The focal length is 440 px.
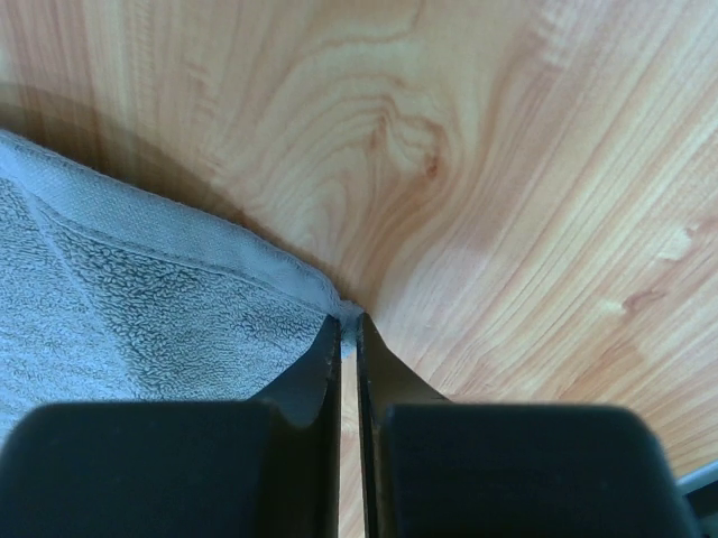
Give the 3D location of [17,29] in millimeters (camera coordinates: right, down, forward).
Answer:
(-76, -54, 98)

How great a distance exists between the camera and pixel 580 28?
3.27 inches

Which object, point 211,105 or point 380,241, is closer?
point 211,105

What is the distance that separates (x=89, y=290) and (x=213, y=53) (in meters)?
0.09

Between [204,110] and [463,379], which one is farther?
[463,379]

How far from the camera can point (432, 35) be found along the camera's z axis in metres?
0.09

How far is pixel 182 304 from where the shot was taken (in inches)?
5.78

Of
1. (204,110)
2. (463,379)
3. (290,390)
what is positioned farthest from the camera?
(463,379)

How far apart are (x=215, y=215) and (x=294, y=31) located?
0.186 feet

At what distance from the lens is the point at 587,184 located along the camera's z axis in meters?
0.10

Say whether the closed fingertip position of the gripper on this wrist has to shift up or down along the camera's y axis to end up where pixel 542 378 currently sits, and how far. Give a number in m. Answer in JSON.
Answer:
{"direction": "down", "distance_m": 0.020}

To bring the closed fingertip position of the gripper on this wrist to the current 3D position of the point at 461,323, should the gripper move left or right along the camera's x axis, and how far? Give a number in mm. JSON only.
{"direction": "right", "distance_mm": 36}

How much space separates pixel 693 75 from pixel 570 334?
0.264 feet

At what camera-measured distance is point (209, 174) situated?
0.383ft

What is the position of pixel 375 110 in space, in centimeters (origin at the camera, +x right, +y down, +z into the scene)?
(0.5, -3.6, 9.9)

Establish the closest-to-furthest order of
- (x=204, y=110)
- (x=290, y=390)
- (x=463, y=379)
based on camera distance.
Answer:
(x=290, y=390) → (x=204, y=110) → (x=463, y=379)

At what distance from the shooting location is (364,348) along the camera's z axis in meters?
0.11

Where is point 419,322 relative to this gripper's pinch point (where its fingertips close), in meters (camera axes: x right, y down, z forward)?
(0.023, -0.002, -0.004)

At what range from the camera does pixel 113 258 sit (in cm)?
13.3

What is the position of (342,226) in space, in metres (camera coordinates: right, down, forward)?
(-0.003, -0.011, 0.123)

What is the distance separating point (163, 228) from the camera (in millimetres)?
125

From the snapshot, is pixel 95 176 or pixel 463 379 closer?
pixel 95 176

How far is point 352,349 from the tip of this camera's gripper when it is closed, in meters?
0.02

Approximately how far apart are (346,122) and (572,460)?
0.286 ft

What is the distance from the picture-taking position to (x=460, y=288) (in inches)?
5.22

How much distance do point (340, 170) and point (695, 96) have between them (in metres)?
0.08

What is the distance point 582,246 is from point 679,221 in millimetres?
22
